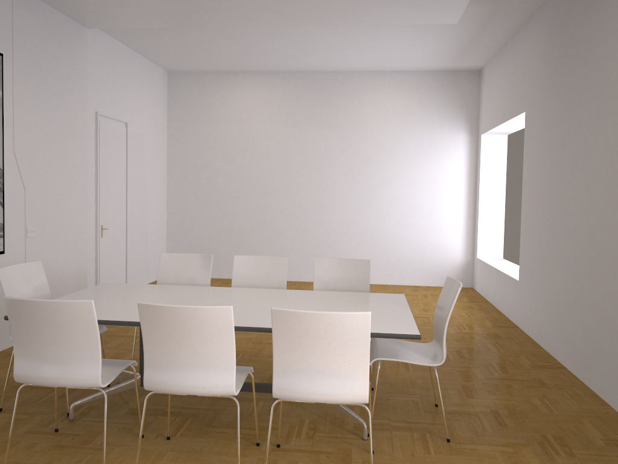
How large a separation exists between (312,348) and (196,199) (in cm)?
694

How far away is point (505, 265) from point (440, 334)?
14.7ft

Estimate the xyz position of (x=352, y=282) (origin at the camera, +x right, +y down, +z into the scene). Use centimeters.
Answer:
(36, 52, 450)

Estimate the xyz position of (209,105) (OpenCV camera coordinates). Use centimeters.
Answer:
(-169, -195, 905)

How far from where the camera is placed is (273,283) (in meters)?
4.56

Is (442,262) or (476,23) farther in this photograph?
(442,262)

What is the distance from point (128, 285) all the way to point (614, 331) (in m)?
3.62

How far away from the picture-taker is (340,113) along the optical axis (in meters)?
8.83

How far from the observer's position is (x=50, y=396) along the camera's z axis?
12.5 ft

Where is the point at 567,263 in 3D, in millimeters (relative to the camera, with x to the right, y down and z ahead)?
(2273, 377, 4704)

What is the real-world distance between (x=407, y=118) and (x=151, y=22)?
440 cm

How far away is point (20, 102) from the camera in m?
5.01

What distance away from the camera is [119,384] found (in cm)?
360

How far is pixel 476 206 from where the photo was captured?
8624mm

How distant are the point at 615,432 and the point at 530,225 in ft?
9.00

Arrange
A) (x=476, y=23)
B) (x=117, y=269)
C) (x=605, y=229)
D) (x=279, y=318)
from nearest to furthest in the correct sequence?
(x=279, y=318) < (x=605, y=229) < (x=476, y=23) < (x=117, y=269)

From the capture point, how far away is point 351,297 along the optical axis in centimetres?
390

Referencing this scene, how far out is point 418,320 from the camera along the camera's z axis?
6351mm

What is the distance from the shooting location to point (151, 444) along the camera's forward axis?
311 cm

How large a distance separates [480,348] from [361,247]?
3839 millimetres

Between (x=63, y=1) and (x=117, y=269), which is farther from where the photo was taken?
(x=117, y=269)

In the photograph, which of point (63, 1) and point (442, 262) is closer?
point (63, 1)

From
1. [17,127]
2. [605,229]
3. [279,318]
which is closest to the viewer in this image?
[279,318]
